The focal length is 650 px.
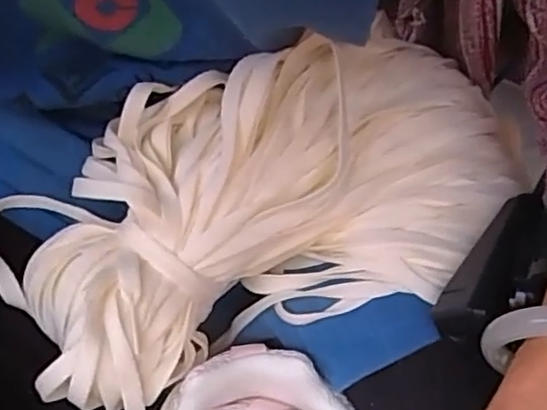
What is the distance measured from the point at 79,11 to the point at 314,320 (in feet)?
0.55

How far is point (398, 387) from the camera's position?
0.916ft

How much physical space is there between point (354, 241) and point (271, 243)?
1.63 inches

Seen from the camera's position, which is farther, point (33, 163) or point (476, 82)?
point (476, 82)

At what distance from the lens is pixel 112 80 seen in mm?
305

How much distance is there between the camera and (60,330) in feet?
0.94

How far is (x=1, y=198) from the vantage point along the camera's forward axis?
31.8cm

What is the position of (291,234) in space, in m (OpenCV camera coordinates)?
(0.008, 0.013, 0.295)

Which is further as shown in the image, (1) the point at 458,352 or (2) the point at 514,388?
(1) the point at 458,352

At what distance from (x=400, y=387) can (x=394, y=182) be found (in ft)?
0.31

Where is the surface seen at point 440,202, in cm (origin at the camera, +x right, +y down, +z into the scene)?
(8.0, -0.1, 30.7)

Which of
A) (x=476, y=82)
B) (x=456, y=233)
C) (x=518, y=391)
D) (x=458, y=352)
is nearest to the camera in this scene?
(x=518, y=391)

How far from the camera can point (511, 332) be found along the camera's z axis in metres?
0.22

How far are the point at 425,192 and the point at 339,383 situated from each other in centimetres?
9.9

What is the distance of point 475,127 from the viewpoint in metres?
0.34

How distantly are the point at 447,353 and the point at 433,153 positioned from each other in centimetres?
10.2

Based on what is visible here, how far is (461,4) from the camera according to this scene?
32.5cm

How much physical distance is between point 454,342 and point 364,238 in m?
0.06

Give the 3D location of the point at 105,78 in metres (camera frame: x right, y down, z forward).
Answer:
(-0.077, -0.058, 0.304)

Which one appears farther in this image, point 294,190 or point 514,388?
point 294,190

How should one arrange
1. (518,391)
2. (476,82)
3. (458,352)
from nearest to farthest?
(518,391), (458,352), (476,82)

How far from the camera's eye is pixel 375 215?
30.7 centimetres

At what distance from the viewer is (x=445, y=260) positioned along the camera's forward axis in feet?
0.94
